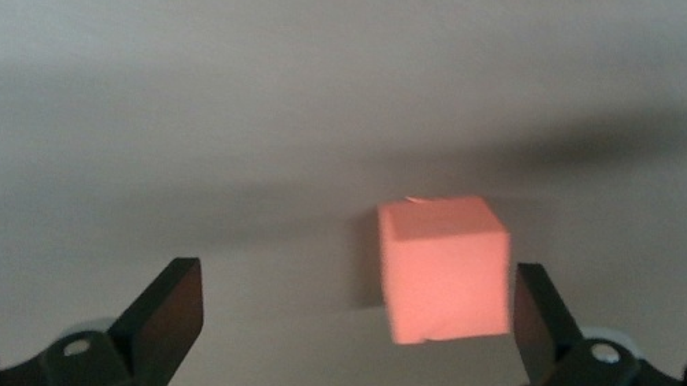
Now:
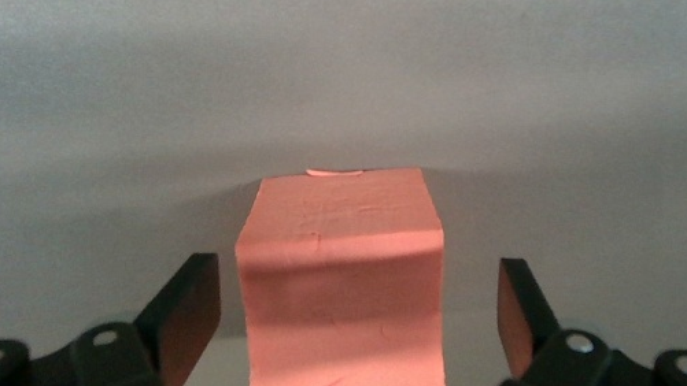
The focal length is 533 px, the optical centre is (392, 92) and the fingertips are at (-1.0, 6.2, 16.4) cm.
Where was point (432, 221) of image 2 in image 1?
[499, 227]
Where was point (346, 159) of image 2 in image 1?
[429, 190]
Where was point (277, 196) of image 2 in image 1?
[394, 213]
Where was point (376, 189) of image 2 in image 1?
[455, 209]
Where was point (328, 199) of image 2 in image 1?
[426, 214]
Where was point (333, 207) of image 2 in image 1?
[431, 219]
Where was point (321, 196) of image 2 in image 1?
[421, 213]
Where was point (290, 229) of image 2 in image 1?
[409, 231]
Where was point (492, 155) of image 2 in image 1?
[529, 187]
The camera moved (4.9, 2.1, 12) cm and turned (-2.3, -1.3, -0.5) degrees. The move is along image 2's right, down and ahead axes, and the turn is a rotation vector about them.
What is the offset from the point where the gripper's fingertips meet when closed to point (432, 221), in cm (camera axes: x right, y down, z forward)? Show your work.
Same point in image 1: (499, 227)
Lens distortion: small
Corrected for the turn = (499, 227) rotated by (2.3, 1.3, 0.5) degrees = (509, 206)
Shift in x = 509 - 432 = 77 px
Pixels from centre = 509 - 392 = 117 px
Depth = (focal length · move right - pixels from centre · move ahead) / shift = (533 · 4.9 - 117 · 12) / 77 = (2611.7 - 1404) / 77 = 1207.7 / 77 = 15.7 cm
Right of the camera = (x - centre x) · depth / focal length = (432 - 392) · 15.7 / 533 = 1.2 cm
Down from the camera = (y - centre y) · depth / focal length = (221 - 92) · 15.7 / 533 = 3.8 cm
Offset = (right, down, depth) - fingertips = (1.2, 3.8, 15.7) - (-1.0, 6.2, 16.4) = (2.2, -2.4, -0.7) cm
Between the fingers? no
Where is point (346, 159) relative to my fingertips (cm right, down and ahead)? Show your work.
Same point in image 1: (429, 190)
Lens distortion: small
Corrected for the turn = (429, 190) rotated by (2.3, 1.3, 0.5) degrees = (440, 169)
Shift in x = 440 - 346 = 94 px
Pixels from centre = 440 - 392 = 48 px
Depth = (focal length · move right - pixels from centre · move ahead) / shift = (533 · 4.9 - 48 · 12) / 94 = (2611.7 - 576) / 94 = 2035.7 / 94 = 21.7 cm
Right of the camera = (x - centre x) · depth / focal length = (346 - 392) · 21.7 / 533 = -1.9 cm
Down from the camera = (y - centre y) · depth / focal length = (159 - 92) · 21.7 / 533 = 2.7 cm
Offset = (right, down, depth) - fingertips = (-1.9, 2.7, 21.7) - (-1.0, 6.2, 16.4) = (-0.9, -3.5, 5.3) cm
Between the fingers? no
